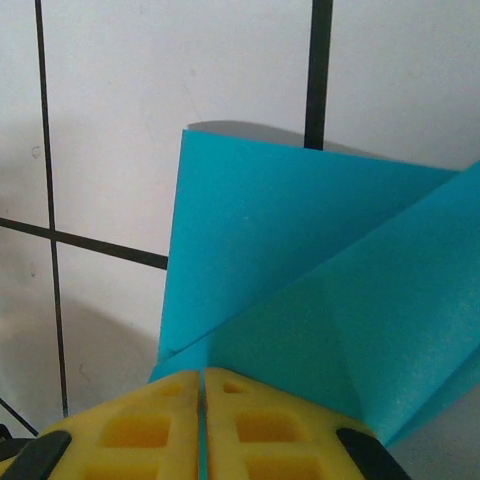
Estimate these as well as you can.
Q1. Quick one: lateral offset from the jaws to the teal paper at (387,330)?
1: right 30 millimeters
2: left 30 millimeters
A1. 1

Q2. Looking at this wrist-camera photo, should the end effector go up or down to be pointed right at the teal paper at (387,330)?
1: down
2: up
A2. 2

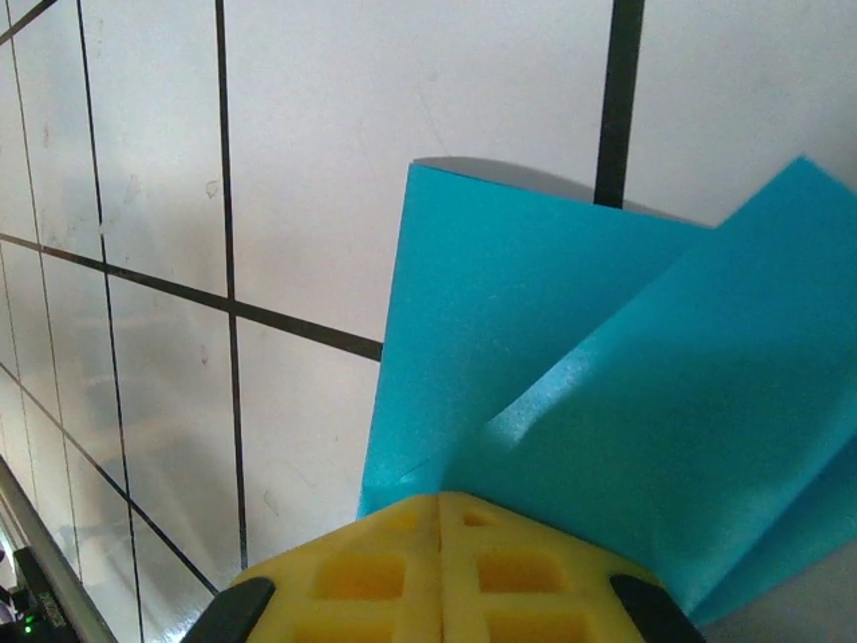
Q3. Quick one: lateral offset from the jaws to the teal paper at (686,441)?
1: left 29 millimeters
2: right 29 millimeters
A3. 2

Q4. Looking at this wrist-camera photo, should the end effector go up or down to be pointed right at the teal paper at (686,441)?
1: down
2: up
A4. 2

